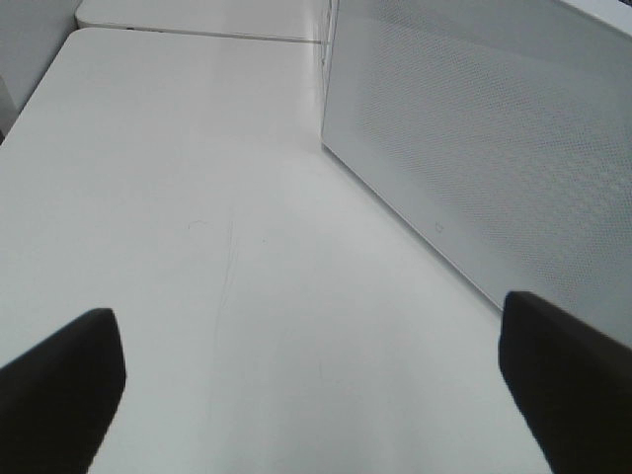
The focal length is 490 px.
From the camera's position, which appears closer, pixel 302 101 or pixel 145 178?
pixel 145 178

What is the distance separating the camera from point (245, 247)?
0.448 meters

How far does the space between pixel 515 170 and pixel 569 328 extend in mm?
269

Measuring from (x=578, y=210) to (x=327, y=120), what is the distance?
270mm

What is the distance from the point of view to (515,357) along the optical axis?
11.4 centimetres

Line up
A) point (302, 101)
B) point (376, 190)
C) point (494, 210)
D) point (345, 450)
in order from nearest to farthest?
1. point (345, 450)
2. point (494, 210)
3. point (376, 190)
4. point (302, 101)

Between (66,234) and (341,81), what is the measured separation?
289mm

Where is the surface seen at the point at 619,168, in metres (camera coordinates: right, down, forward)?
(0.176, -0.027, 0.284)

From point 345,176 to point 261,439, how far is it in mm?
277

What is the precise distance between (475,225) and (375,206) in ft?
0.383

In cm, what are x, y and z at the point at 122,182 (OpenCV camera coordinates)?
(-19.2, -3.3, 49.2)

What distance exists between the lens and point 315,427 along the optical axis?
346 mm

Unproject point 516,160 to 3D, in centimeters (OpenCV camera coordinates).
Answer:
(14.1, -3.8, 34.1)

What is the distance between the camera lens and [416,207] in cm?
45.6

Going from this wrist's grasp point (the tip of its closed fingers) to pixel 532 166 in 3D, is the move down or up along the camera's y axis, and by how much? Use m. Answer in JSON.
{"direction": "up", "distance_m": 0.065}

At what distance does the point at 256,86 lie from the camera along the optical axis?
0.618 meters

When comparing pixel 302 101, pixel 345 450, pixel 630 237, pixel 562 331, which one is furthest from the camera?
pixel 302 101

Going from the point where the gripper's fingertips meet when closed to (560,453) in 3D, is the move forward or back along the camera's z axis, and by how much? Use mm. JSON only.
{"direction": "back", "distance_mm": 22}

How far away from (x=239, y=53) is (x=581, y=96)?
0.483 meters

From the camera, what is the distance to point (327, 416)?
1.153ft

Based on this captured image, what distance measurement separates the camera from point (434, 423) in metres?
0.354

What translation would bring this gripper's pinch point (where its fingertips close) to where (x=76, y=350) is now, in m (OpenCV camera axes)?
(-0.048, -0.005, -0.022)

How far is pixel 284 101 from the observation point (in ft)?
1.971

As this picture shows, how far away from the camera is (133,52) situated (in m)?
0.649

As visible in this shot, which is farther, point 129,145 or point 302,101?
point 302,101

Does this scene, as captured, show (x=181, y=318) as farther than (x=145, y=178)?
No

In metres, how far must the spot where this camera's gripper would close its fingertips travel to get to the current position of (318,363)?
0.269
